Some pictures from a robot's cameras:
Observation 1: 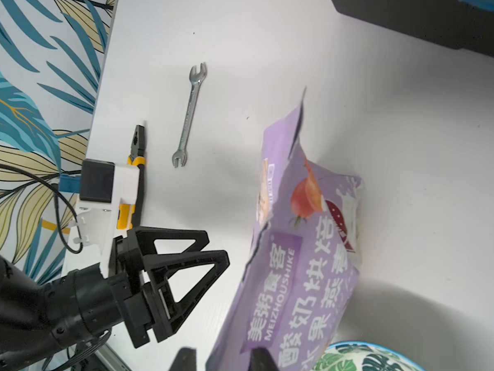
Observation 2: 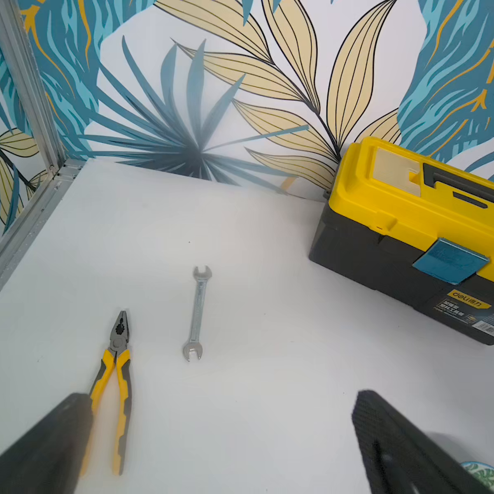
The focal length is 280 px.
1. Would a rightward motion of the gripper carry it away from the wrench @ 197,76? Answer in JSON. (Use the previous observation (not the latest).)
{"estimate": true}
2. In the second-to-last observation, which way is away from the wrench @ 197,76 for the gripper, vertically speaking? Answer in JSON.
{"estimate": "down"}
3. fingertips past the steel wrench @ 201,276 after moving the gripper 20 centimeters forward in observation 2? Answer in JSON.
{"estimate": false}
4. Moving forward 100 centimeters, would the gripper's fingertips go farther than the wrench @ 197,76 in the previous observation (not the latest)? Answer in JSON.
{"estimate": true}
